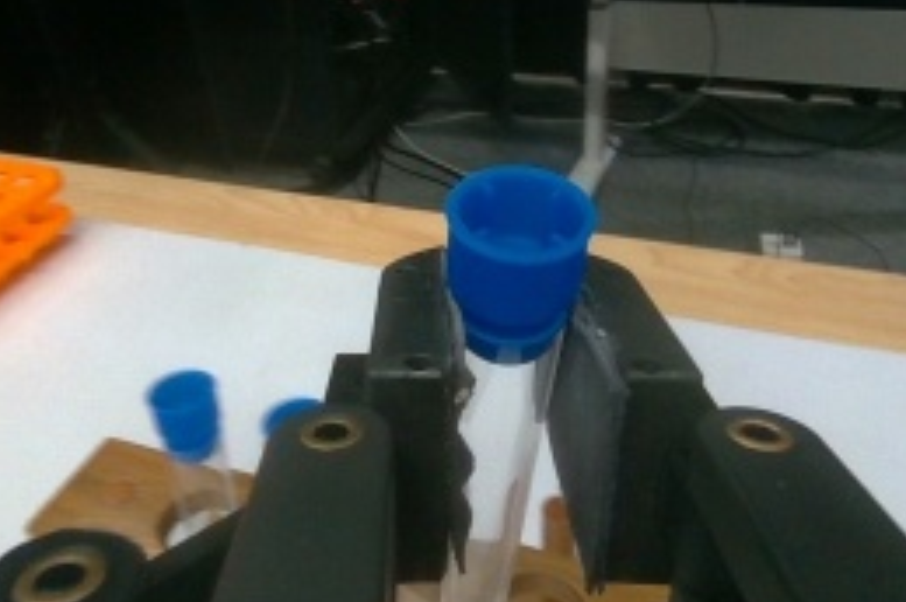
Question: How far does the blue cap at (183, 393) extend at its longest (centimeters)?
Answer: 2.1 centimeters

Question: Measure the width of the blue cap at (183, 393) from the image. Give it in centimeters.
Answer: 1.4 centimeters

Question: Compute the depth of the blue cap at (183, 393) in camera coordinates. Give it in centimeters.
Answer: 18.2 centimeters

